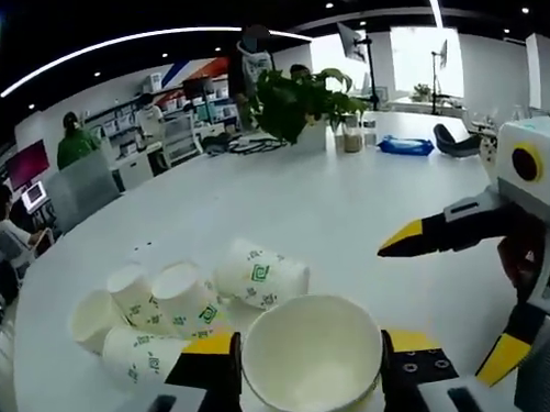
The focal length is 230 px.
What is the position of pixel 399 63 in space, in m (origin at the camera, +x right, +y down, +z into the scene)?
(2.728, -3.451, 4.120)

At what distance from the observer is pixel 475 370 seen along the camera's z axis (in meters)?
0.104

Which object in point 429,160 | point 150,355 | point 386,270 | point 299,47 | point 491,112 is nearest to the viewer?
point 150,355

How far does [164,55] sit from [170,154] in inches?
133.60

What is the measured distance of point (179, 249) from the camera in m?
0.385

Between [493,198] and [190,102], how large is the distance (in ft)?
15.871

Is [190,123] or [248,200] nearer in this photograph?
[248,200]

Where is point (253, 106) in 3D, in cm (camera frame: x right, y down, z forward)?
(-8.0, -32.7, 71.3)

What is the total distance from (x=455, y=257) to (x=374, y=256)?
0.376 ft

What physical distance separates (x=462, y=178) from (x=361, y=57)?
1.969 metres

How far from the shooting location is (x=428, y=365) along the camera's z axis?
0.052 metres

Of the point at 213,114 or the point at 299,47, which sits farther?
the point at 299,47

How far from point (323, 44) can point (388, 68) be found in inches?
69.91

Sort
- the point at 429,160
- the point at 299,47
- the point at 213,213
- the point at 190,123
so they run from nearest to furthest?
the point at 213,213 → the point at 429,160 → the point at 190,123 → the point at 299,47

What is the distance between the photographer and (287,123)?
2.238ft

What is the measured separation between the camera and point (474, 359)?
0.114 meters

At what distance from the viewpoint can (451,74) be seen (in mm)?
3364

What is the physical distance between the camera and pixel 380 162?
58.0 centimetres

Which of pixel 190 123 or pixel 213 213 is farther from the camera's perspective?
pixel 190 123

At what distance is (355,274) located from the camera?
25.9 centimetres

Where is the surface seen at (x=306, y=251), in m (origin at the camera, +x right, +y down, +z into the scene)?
(0.044, 0.063, 0.317)

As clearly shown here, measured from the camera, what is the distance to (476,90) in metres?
3.086

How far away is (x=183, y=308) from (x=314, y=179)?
0.432 metres
